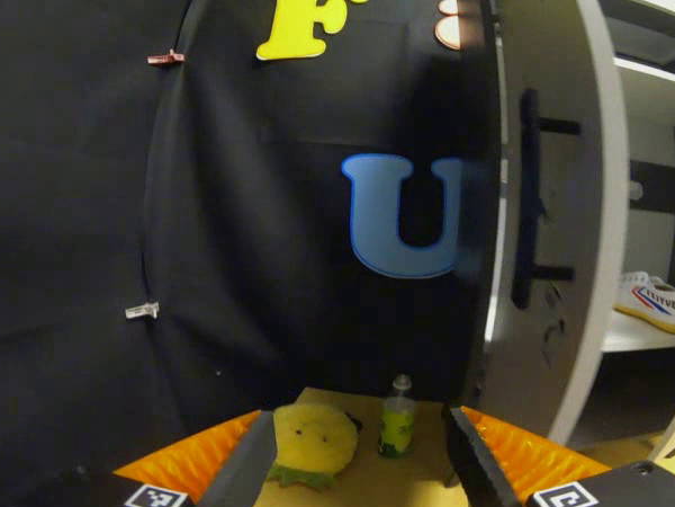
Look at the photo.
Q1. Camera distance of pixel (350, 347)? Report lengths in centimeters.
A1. About 85 cm

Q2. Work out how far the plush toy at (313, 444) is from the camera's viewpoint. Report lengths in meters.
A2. About 0.48 m

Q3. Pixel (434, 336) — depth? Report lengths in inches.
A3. About 32 in

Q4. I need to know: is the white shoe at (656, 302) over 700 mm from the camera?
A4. No

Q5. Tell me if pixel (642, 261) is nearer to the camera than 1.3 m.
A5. Yes

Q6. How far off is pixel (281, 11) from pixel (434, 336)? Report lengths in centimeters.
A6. About 103 cm

